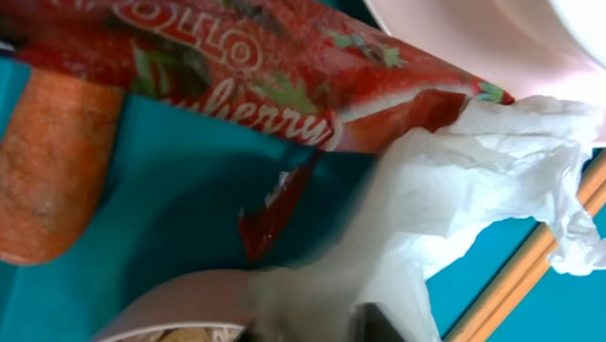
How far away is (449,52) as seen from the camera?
117 millimetres

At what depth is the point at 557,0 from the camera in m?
0.077

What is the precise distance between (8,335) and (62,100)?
0.366 ft

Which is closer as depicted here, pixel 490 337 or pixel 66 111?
pixel 66 111

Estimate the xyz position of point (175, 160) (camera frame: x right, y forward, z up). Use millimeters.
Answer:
(-45, 135, 4)

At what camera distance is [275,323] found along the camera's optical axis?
0.078 m

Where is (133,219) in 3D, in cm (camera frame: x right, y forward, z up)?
(-6.2, 14.1, -1.8)

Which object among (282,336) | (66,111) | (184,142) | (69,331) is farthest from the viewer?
(69,331)

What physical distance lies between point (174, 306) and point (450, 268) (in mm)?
108

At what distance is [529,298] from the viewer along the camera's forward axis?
159 millimetres

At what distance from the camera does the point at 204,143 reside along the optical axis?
13.3 cm

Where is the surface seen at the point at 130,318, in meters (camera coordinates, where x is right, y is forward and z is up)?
(-0.053, 0.117, -0.046)

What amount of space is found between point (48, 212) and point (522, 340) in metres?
0.198

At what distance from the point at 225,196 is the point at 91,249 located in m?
0.056

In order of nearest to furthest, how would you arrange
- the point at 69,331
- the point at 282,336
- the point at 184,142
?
the point at 282,336
the point at 184,142
the point at 69,331

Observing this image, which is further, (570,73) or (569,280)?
(569,280)

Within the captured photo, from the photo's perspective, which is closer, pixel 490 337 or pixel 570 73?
pixel 570 73

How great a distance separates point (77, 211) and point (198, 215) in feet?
0.127

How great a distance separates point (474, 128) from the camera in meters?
0.092

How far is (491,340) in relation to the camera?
0.166m

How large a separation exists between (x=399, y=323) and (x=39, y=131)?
0.351ft

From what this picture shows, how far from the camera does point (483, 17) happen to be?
11.9cm

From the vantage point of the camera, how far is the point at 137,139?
0.132 m
